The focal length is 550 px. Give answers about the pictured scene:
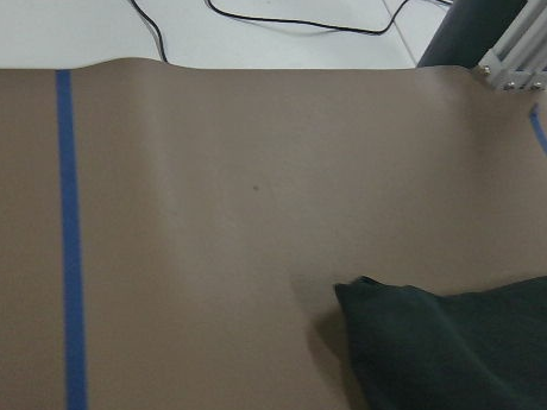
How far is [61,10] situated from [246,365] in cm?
44.3

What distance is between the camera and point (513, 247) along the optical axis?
1.366 feet

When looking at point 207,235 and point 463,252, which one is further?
point 463,252

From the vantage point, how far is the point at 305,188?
1.297 feet

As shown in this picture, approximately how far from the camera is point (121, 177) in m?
0.361

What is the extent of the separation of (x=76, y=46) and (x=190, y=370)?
38.2 cm

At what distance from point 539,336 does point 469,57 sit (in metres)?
0.285

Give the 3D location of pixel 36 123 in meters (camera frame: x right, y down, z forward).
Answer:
(-0.157, -0.054, 0.367)

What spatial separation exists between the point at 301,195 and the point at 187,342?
13.3cm

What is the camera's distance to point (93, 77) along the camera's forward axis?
39.8 centimetres

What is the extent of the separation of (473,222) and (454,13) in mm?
222

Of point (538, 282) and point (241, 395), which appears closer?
point (241, 395)

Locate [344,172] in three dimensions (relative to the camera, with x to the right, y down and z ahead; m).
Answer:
(0.053, -0.024, 0.413)

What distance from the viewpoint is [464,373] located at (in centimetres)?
33.5

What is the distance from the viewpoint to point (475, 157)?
457 millimetres

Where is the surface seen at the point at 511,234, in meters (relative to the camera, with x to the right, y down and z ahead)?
(0.183, 0.023, 0.422)

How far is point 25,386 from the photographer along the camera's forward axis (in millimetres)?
282

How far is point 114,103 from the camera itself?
39.1cm

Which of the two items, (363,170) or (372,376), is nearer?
(372,376)

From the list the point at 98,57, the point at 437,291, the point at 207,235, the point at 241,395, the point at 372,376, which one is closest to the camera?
the point at 241,395

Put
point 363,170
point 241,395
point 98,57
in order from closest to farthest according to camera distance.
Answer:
point 241,395 < point 363,170 < point 98,57

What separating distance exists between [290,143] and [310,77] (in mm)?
76

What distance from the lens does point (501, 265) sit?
40.4cm
